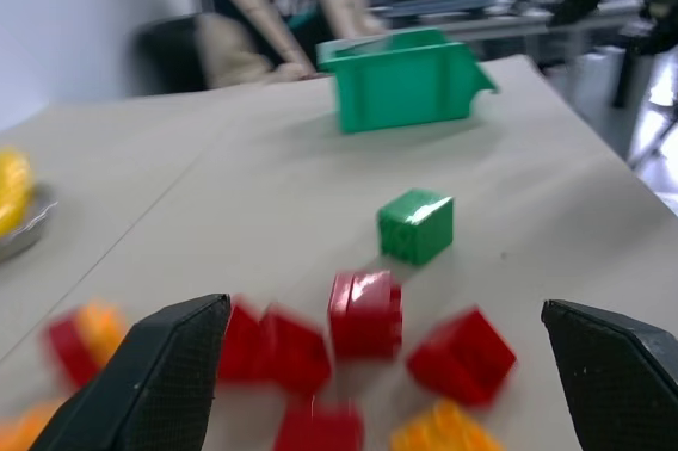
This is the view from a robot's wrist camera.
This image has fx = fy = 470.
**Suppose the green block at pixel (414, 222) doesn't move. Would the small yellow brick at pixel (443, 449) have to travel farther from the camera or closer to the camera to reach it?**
farther

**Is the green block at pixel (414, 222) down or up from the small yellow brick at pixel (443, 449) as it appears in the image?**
up

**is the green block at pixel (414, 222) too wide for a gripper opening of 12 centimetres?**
no

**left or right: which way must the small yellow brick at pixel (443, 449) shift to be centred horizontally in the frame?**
left

